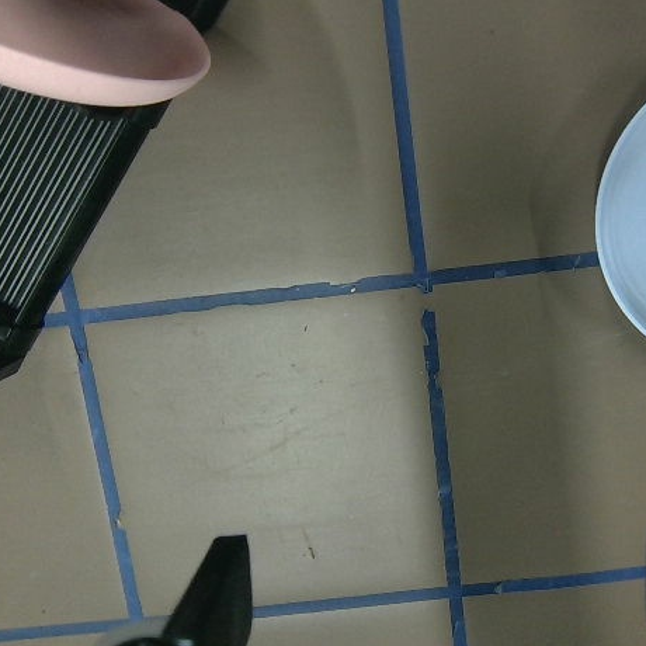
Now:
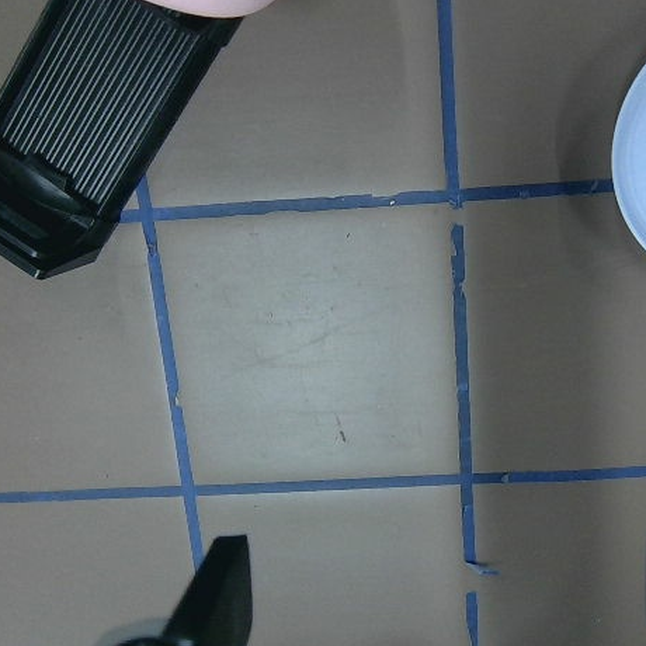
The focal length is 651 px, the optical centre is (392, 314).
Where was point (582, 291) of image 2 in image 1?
[571, 376]
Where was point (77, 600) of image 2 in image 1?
out of view
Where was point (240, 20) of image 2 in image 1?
[166, 102]
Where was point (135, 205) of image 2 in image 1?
[61, 307]
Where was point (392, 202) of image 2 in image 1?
[353, 290]
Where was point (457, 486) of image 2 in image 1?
[444, 601]
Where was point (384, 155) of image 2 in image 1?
[340, 238]
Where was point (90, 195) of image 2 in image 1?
[7, 300]
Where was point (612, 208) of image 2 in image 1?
[599, 284]
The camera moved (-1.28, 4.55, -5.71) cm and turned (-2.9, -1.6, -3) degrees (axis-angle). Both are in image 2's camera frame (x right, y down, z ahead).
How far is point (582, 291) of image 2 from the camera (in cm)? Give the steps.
Match in image 1: (571, 376)
Lens distortion: small
Without the rotation = (571, 376) rotated by (2.9, 1.6, 3) degrees = (587, 353)
Shift in y = 353 − 291 = 62 px
Pixels from centre = 353 − 314 = 39 px
Depth = (focal length × move down − pixels from centre × move ahead) / shift = (651 × 4.55 − 39 × (-5.71)) / 62 = (2962.05 − (-222.69)) / 62 = 3184.74 / 62 = 51.4 cm
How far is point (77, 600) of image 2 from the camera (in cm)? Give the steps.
Match in image 1: out of view, so can't triangulate
Depth by eye ≈ 59.8 cm
